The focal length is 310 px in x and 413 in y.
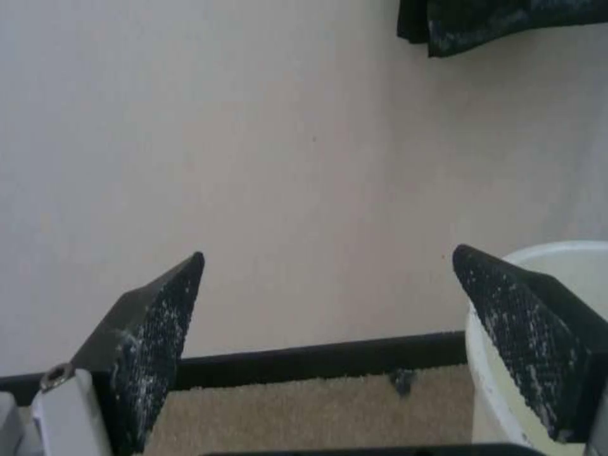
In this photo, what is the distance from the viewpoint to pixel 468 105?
1.313ft

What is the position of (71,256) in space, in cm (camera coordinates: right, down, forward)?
(-36.2, 2.8, 48.0)

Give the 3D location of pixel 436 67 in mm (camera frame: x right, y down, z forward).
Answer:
(166, -154, 382)

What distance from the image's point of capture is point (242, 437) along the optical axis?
0.51m

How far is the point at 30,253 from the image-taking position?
1.570ft

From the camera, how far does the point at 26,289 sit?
507 mm

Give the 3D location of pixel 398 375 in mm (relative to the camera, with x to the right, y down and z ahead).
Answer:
(173, 195, 560)

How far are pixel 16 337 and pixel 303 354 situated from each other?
51.4 cm

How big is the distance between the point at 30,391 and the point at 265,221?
56.7 cm

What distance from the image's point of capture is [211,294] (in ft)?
1.67

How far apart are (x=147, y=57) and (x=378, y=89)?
0.28 m

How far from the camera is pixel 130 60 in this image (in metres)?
0.37

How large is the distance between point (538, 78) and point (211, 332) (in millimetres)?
556

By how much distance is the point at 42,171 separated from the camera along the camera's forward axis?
42.6cm

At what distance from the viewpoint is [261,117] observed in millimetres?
400

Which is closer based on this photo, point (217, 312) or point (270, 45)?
point (270, 45)

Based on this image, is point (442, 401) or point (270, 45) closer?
point (270, 45)

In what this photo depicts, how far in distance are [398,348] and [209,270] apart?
1.123ft

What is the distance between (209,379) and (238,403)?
7.0 centimetres

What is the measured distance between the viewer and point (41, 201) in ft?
1.45
